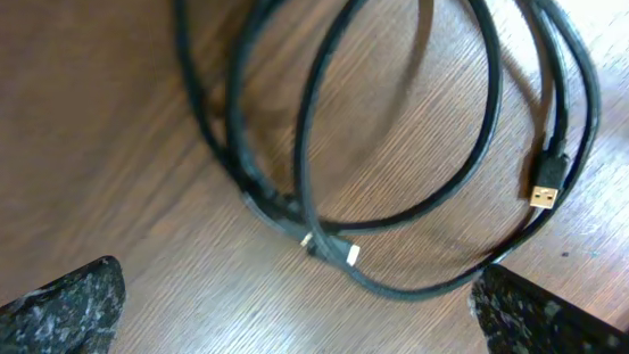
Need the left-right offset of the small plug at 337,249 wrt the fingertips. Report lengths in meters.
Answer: Just about 0.016 meters right.
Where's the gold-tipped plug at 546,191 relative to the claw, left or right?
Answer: For the gold-tipped plug at 546,191, it's right.
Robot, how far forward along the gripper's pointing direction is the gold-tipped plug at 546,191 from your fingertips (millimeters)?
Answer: Something like 104 millimeters.
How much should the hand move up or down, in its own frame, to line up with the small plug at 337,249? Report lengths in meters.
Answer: The gripper's vertical error to the small plug at 337,249, expressed in its own frame, is 0.059 meters down.
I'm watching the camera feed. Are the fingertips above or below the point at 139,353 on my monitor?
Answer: In the picture, the fingertips are above the point at 139,353.
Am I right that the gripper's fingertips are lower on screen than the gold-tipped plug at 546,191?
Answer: Yes.
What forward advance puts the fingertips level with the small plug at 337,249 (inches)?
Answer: That'd be 3.1 inches.
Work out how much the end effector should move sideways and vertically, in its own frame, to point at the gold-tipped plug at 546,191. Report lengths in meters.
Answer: Move the gripper 0.135 meters right and 0.040 meters down.
